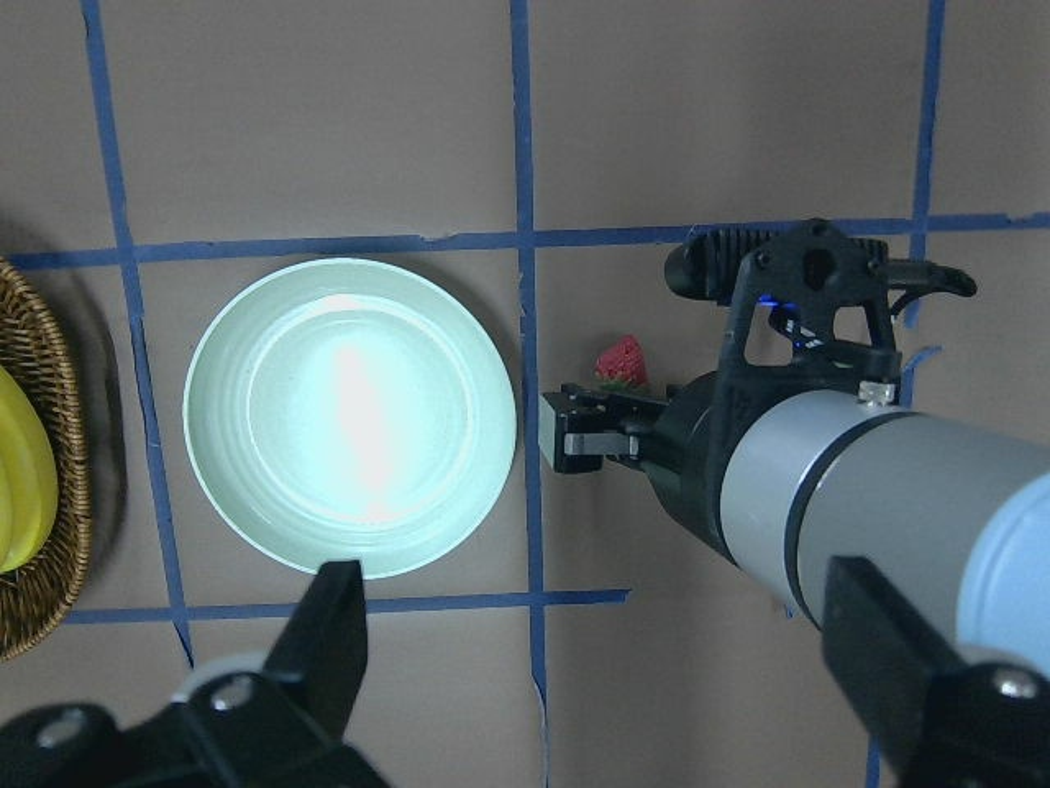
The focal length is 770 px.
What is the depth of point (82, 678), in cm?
51.7
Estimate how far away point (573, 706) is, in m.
0.53
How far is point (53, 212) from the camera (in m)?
0.45
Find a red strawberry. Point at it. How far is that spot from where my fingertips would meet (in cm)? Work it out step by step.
Where the fingertips would meet: at (593, 577), depth ≈ 15.9 cm
Red strawberry: at (620, 365), depth ≈ 46.1 cm
Forward = object depth − fingertip depth = 46.1 − 15.9 = 30.2 cm
Right of the fingertips ≈ 3.8 cm
Down from the fingertips ≈ -5.4 cm
Total distance = √(forward² + right² + down²) = √(30.2² + 3.8² + (-5.4)²) = 30.9 cm
